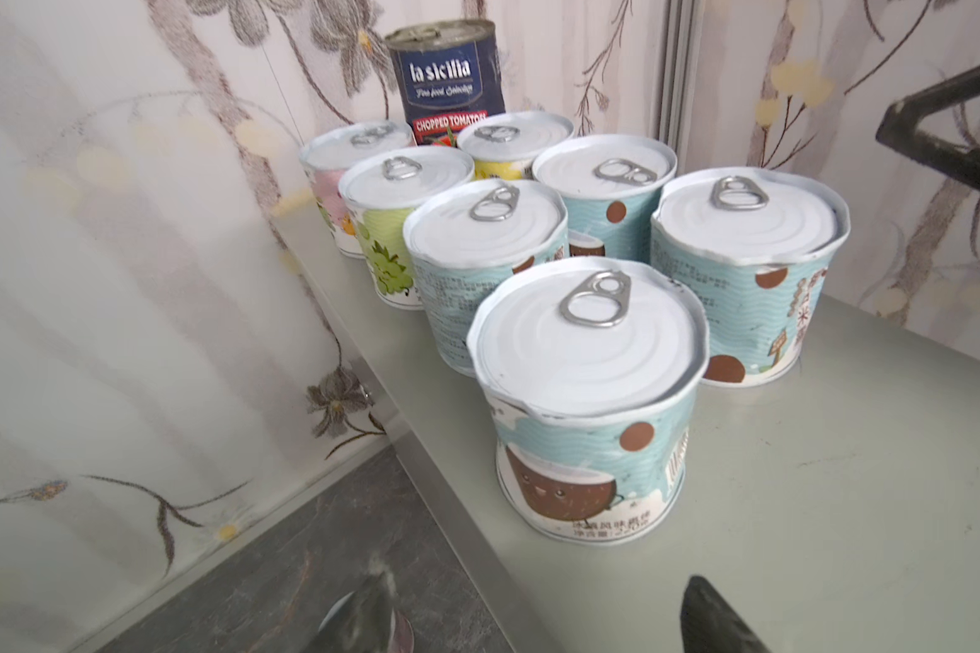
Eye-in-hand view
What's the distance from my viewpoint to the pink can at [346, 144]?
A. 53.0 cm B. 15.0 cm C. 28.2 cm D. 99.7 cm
C.

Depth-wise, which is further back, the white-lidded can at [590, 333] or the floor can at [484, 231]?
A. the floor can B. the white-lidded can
A.

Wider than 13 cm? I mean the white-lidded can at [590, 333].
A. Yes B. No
B.

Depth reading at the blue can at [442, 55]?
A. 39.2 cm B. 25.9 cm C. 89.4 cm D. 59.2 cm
B.

